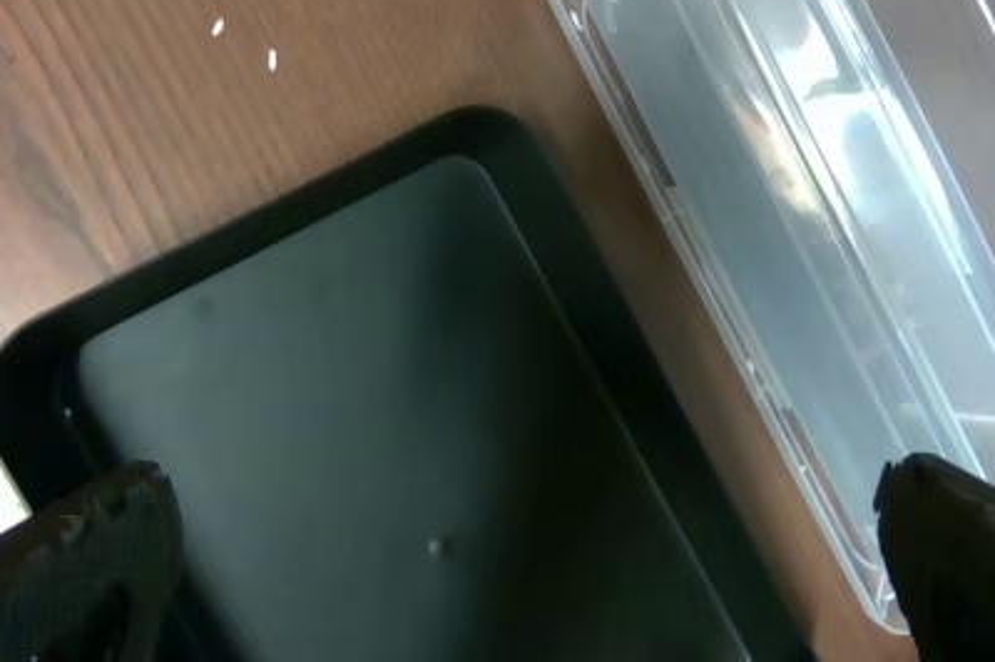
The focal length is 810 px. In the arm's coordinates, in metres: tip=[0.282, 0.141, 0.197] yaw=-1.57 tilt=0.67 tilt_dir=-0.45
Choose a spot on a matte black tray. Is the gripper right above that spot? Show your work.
Matte black tray: pixel (371, 364)
Going straight down, the gripper lands at: (329, 382)
Gap right in the picture: about 0.015 m
Gap up in the picture: about 0.006 m
Picture right, in the arm's axes = (cos(yaw), sin(yaw)) = (cos(-1.57), sin(-1.57)) = (0.001, -1.000)
Picture up, in the arm's axes = (-sin(yaw), cos(yaw)) = (1.000, 0.001)
Move = gap right * picture right + gap up * picture up = 0.015 * (0.001, -1.000) + 0.006 * (1.000, 0.001) = (0.006, -0.015) m
New position = tip + move = (0.282, 0.141) + (0.006, -0.015) = (0.288, 0.126) m
Length of the move = sqrt(0.006^2 + (-0.015)^2) = 0.016 m
Lined up (within 0.02 m)? 0.016 < 0.02, so yes
